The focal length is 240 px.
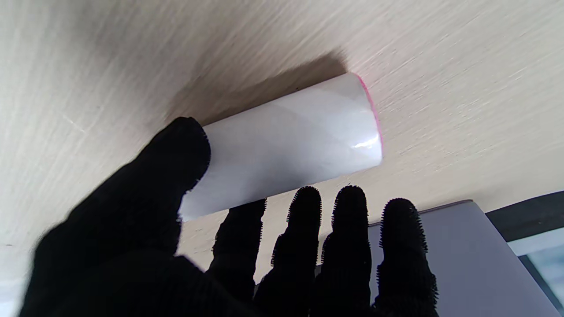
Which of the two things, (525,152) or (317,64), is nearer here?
(317,64)

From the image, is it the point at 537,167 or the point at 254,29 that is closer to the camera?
the point at 254,29

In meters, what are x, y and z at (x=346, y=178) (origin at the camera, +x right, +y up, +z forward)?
(0.061, -0.012, 0.207)

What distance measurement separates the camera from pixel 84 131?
0.118 m

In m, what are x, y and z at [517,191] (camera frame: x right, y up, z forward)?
(0.335, -0.037, 0.329)

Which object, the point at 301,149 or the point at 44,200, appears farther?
the point at 44,200

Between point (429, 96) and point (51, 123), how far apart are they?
7.71 inches

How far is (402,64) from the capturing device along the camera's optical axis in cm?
11.6

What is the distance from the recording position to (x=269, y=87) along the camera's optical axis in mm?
114

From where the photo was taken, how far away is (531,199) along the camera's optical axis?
43.3 centimetres

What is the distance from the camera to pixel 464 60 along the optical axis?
0.120 meters

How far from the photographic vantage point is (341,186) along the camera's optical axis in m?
0.219

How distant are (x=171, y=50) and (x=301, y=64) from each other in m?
0.054

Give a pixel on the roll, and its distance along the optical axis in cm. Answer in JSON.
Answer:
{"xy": [291, 141], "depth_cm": 9.7}

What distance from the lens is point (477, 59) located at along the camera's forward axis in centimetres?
12.1

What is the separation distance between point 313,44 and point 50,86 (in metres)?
0.109

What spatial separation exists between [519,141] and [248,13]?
0.252 m

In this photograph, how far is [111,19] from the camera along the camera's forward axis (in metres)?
0.081
